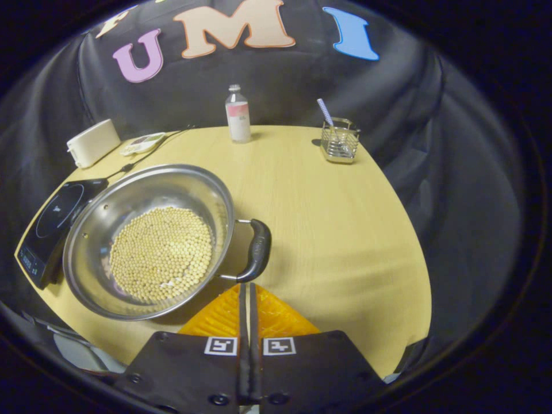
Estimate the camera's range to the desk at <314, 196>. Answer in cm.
about 34.1 cm
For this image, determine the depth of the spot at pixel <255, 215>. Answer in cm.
about 30.3 cm
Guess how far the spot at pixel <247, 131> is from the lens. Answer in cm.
about 48.1 cm
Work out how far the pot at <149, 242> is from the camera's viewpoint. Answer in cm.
about 23.5 cm
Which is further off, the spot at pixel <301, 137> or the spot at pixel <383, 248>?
the spot at pixel <301, 137>
